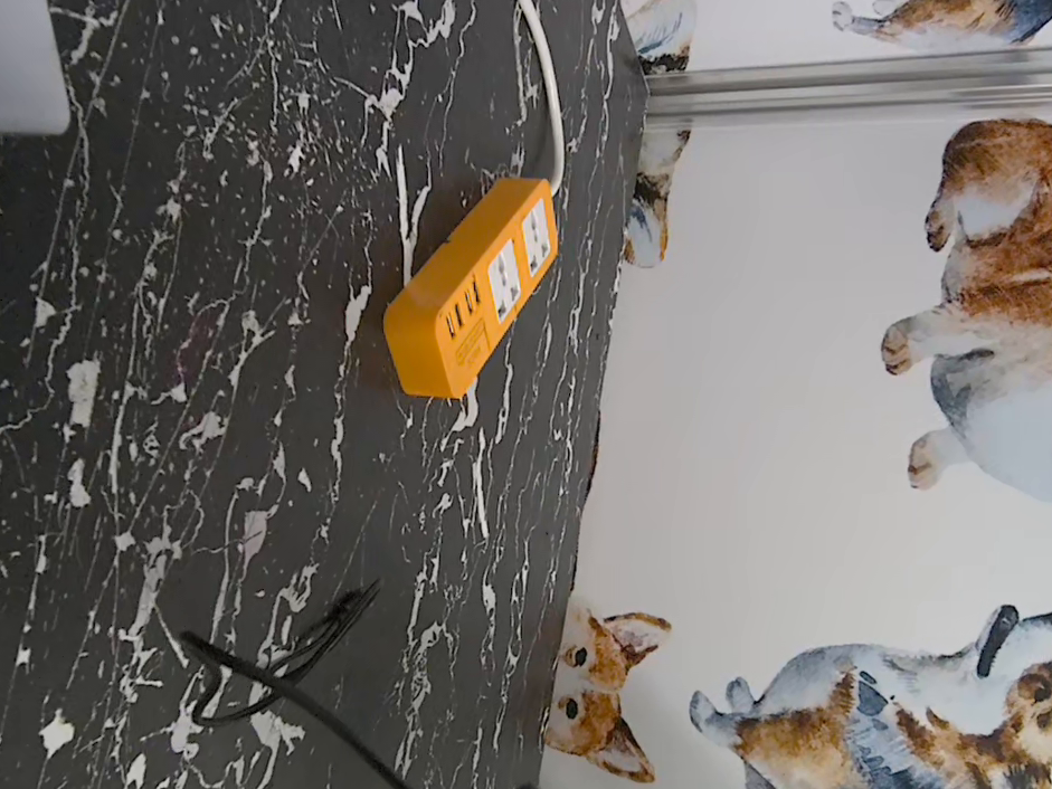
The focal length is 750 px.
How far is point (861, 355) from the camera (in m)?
0.690
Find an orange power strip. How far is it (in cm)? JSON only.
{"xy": [451, 317], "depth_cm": 37.8}
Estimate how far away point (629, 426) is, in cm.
76.2
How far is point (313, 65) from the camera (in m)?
0.308
